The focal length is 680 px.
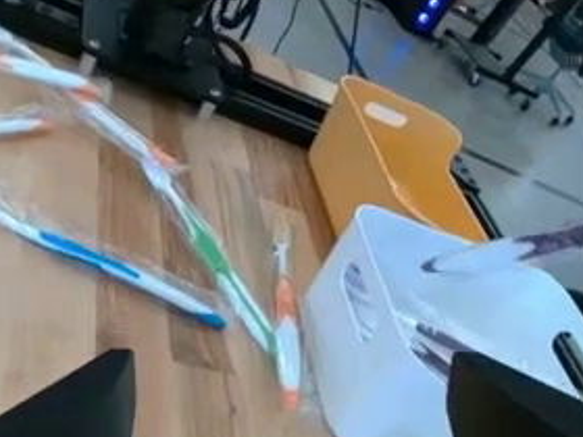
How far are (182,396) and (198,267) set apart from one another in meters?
0.11

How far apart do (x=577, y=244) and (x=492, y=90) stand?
5108mm

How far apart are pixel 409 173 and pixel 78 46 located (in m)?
0.33

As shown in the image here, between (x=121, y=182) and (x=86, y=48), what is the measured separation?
135mm

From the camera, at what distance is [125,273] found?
381mm

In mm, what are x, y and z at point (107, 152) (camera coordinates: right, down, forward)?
(-130, -46, 469)

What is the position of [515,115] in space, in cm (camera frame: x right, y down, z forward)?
(156.7, -71.9, 499.7)

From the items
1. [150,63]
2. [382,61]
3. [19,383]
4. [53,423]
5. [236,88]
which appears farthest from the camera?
[382,61]

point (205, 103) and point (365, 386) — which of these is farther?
point (205, 103)

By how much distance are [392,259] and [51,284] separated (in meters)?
0.23

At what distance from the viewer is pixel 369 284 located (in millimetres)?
386

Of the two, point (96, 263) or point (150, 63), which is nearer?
point (96, 263)

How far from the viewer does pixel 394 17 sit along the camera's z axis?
17.129ft

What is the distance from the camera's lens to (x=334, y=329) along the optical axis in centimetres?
40.2

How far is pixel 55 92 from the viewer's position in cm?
47.9

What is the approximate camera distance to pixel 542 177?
4249 millimetres

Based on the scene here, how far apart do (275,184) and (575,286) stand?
2.98 metres

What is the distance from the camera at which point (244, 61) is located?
2.084ft

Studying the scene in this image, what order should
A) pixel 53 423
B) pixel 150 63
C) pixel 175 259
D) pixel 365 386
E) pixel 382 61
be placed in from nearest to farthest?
pixel 53 423
pixel 365 386
pixel 175 259
pixel 150 63
pixel 382 61

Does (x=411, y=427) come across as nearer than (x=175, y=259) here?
Yes

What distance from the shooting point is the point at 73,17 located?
0.54 meters

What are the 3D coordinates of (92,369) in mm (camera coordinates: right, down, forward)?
(-29, 22, 94)

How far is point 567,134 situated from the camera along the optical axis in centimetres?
538.2
